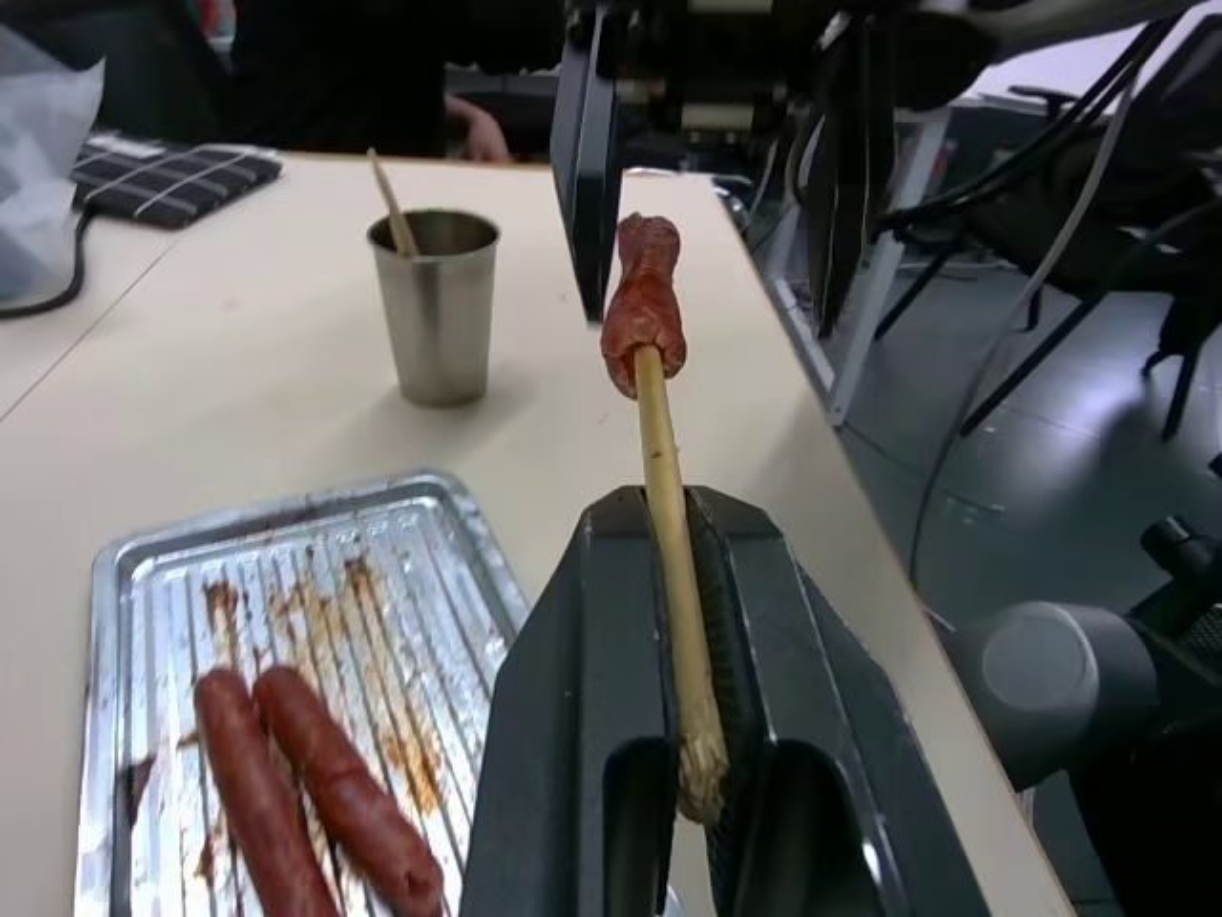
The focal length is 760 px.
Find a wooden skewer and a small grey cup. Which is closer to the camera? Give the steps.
Wooden skewer: at (659, 438), depth ≈ 10.3 cm
Small grey cup: at (442, 300), depth ≈ 35.5 cm
Compare the depths: 10.3 < 35.5
Closer to the camera: wooden skewer
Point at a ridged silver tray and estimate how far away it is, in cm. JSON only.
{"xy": [134, 633], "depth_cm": 26.0}
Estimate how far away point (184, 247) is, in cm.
53.7
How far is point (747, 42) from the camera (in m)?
0.165
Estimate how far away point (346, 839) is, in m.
0.201
